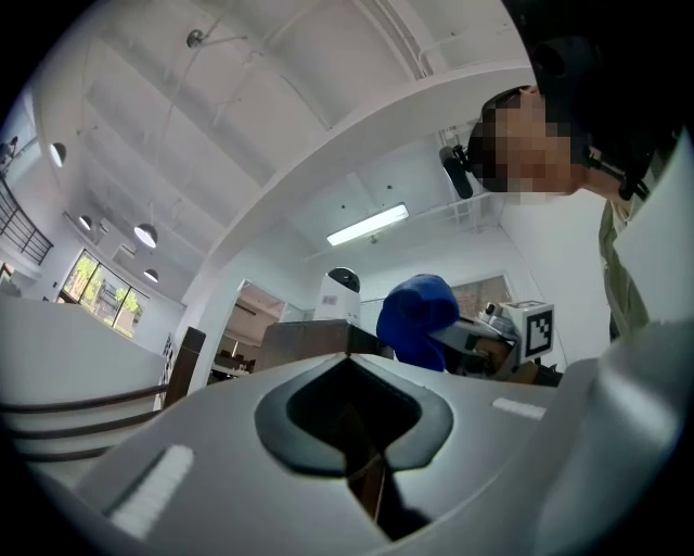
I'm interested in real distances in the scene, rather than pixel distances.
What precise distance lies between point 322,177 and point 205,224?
2.86 meters

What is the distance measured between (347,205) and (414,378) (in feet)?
9.96

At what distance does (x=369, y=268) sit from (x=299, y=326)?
317.5cm

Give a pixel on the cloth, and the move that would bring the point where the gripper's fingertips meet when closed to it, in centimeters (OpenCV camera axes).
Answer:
[418,318], offset (6.6, -0.9, 5.3)

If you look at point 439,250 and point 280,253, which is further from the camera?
point 280,253

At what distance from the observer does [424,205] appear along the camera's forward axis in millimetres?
2586

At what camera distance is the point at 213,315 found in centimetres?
238.0

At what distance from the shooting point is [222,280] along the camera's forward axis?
2.60 m

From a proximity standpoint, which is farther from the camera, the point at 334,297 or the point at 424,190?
the point at 424,190

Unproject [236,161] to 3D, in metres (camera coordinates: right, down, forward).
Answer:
(-1.519, -1.586, 1.708)

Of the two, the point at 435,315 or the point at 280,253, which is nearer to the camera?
the point at 435,315

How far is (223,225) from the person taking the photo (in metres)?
2.53

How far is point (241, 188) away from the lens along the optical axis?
2.02 meters

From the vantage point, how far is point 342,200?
2709mm

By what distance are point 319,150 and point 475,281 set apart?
103.97 inches

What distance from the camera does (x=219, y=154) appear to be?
1.55 metres

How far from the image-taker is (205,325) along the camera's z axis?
2.25 metres

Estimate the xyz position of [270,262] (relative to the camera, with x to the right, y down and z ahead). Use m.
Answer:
(-1.716, -0.327, 3.423)
